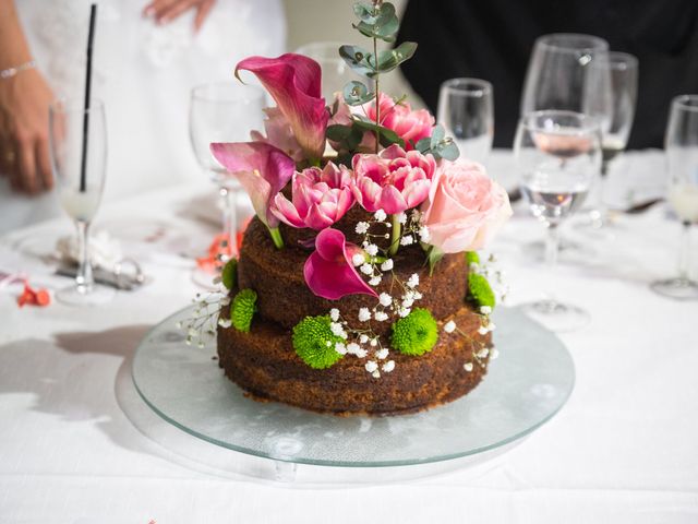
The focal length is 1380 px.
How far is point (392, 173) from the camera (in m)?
0.994
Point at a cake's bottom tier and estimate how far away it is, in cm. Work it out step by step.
Pixel: (351, 376)
Endpoints: (220, 365), (484, 371)
Span in the image = sqrt((484 - 220)^2 + (371 - 365)^2) = 264 px
Actual span: about 20.0 cm
Depth = focal length * actual span / span in the image = 1380 * 20.0 / 264 = 104.5 cm
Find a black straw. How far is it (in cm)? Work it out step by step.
Pixel: (86, 102)
Endpoints: (82, 191), (93, 3)
Span in the image = sqrt((93 - 82)^2 + (191 - 3)^2) = 188 px
Actual span: about 16.9 cm
Depth = focal length * actual span / span in the image = 1380 * 16.9 / 188 = 124.1 cm
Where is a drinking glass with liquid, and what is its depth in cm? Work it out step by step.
Pixel: (555, 189)
Endpoints: (555, 329), (557, 110)
Span in the image = sqrt((557 - 555)^2 + (329 - 110)^2) = 219 px
Actual span: about 19.7 cm
Depth = focal length * actual span / span in the image = 1380 * 19.7 / 219 = 124.1 cm
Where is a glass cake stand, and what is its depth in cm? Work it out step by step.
Pixel: (358, 438)
Endpoints: (148, 405), (564, 402)
Span in the image = sqrt((564 - 148)^2 + (405 - 402)^2) = 416 px
Actual span: about 31.4 cm
Depth = focal length * actual span / span in the image = 1380 * 31.4 / 416 = 104.2 cm
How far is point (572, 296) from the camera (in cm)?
132.6
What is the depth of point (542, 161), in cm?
125.6
